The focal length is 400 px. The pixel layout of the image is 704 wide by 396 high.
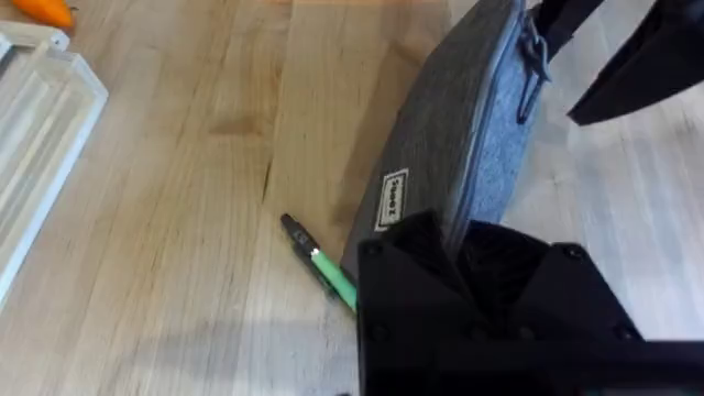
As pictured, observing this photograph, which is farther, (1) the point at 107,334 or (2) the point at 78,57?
(2) the point at 78,57

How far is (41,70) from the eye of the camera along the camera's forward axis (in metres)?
0.24

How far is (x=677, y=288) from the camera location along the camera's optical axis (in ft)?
0.90

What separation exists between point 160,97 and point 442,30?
24.0 cm

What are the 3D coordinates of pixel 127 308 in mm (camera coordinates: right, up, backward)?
(-132, -63, -239)

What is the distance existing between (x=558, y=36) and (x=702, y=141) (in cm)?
18.8

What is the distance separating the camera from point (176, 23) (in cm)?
32.7

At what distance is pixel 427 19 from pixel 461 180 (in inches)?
8.86

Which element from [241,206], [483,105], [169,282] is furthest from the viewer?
[241,206]

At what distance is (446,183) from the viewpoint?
0.19 metres

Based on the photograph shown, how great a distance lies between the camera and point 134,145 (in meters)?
0.28

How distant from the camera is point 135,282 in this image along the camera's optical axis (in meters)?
0.24

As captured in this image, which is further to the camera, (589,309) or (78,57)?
(78,57)

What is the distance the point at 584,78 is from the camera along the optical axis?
13.50 inches

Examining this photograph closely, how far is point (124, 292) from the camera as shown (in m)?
0.24

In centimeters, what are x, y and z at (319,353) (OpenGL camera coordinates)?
(-1.7, -9.0, -23.8)

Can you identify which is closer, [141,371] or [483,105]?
[483,105]

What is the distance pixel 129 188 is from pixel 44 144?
0.06m

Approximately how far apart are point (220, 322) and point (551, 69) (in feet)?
1.08

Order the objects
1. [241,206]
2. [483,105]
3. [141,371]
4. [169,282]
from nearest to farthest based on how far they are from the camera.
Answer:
[483,105], [141,371], [169,282], [241,206]

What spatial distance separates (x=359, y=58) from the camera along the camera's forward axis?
32.9cm

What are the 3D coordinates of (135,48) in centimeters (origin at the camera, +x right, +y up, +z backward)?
(-16.7, 12.0, -31.4)

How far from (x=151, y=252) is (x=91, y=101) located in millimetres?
117
